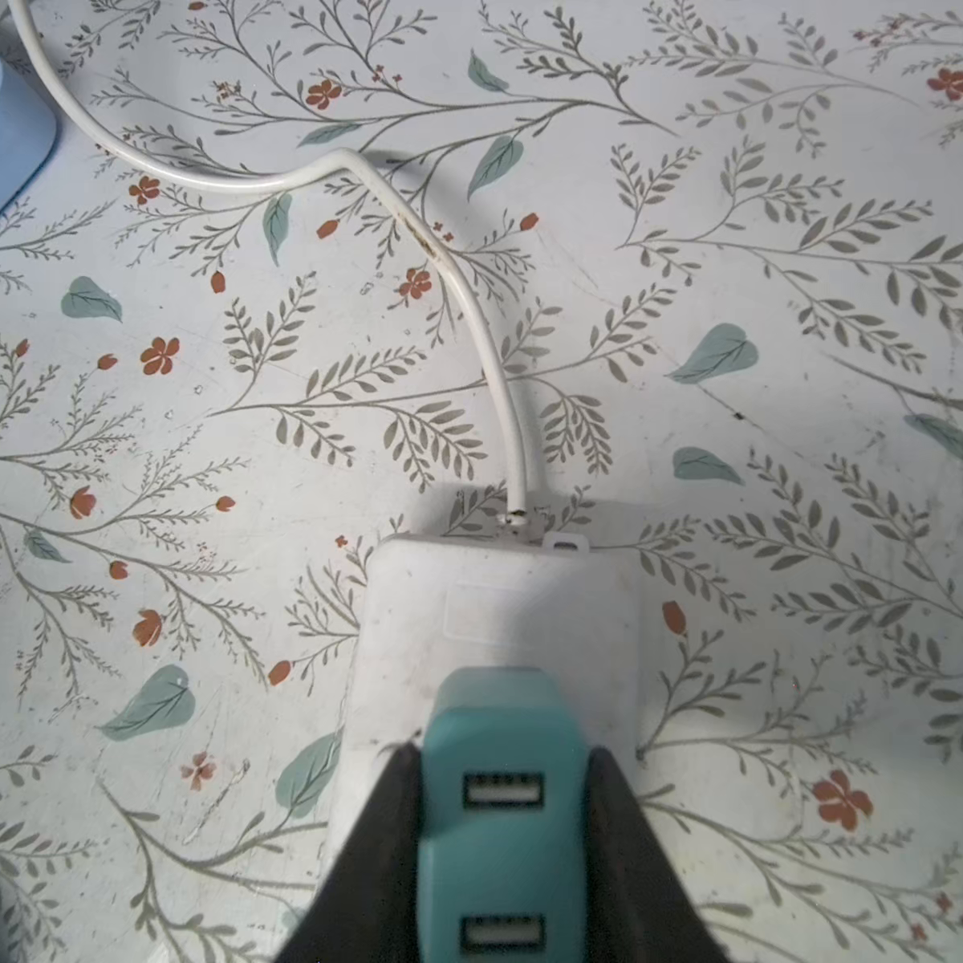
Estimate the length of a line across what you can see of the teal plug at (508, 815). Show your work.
True size ≈ 2.4 cm
Opposite edges: (422, 814), (583, 816)
Size in the image = sqrt((583 - 422)^2 + (816 - 814)^2) = 161 px
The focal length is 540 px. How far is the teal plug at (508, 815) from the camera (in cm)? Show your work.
Depth = focal length * true size / size in the image = 540 * 2.4 / 161 = 8.0 cm
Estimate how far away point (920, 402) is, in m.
0.180
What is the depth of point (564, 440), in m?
0.191
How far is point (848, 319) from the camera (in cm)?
19.1
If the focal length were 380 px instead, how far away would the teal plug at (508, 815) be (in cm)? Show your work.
Depth = focal length * true size / size in the image = 380 * 2.4 / 161 = 5.7 cm
